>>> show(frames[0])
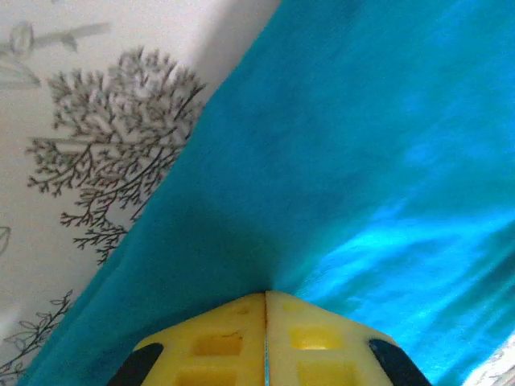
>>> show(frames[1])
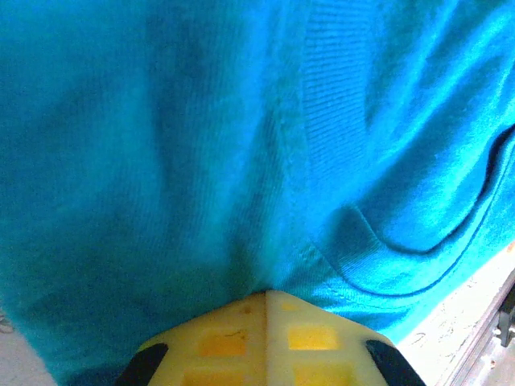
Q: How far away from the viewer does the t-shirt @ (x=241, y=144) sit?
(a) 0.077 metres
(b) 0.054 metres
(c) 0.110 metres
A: a
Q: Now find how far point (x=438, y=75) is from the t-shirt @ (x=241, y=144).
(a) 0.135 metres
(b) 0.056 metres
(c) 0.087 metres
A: c
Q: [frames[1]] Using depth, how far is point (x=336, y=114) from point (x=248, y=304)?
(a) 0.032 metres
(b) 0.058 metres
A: b
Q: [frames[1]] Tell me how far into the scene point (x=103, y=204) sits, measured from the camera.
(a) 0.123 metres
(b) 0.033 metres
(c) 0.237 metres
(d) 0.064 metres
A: d
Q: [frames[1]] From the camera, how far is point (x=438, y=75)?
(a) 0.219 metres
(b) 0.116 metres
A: b
